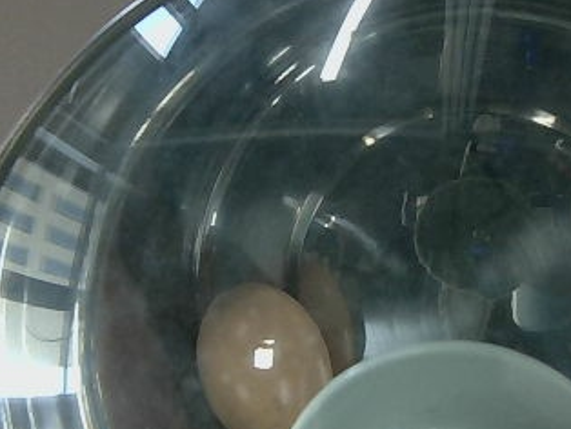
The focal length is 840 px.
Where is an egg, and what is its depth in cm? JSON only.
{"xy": [260, 353], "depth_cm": 26.8}
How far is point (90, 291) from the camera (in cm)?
22.3
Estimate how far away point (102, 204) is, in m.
0.22
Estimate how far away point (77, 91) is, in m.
0.19
